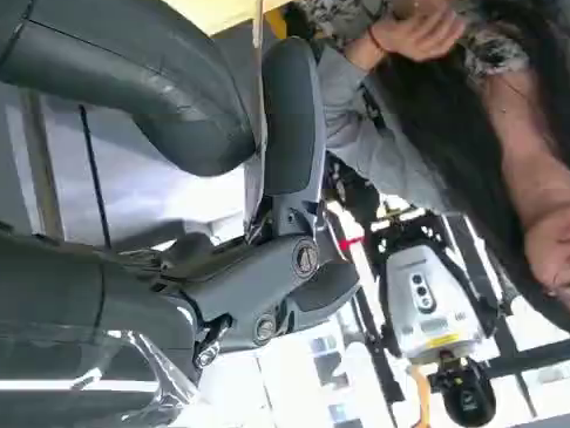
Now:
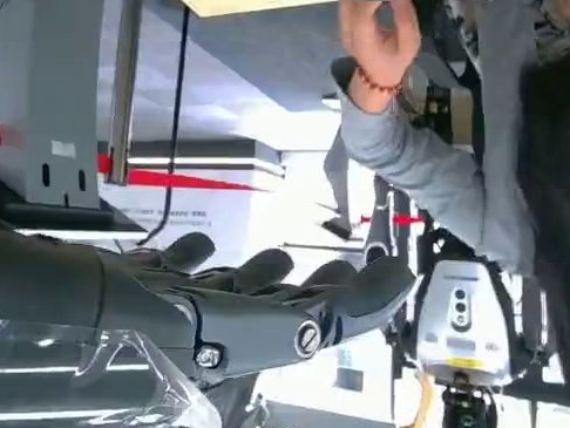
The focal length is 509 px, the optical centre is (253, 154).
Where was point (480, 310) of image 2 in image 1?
[438, 286]
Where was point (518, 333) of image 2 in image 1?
[477, 295]
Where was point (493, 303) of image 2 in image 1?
[446, 276]
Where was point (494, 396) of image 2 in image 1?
[481, 368]
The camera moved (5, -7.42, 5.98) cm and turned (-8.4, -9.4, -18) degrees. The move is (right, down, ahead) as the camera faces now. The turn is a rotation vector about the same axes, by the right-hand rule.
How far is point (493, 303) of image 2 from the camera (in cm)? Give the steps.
Match in image 1: (446, 276)
Lens distortion: small
Without the rotation = (446, 276) rotated by (8.4, 9.4, 18) degrees = (500, 275)
Shift in y = 275 - 303 = -28 px
Pixels from centre = 275 - 154 = 121 px
Depth = (focal length * move down - pixels from centre * move ahead) / shift = (509 * (-7.42) - 121 * 5.98) / (-28) = (-3776.78 - 723.58) / (-28) = -4500.36 / (-28) = 160.7 cm
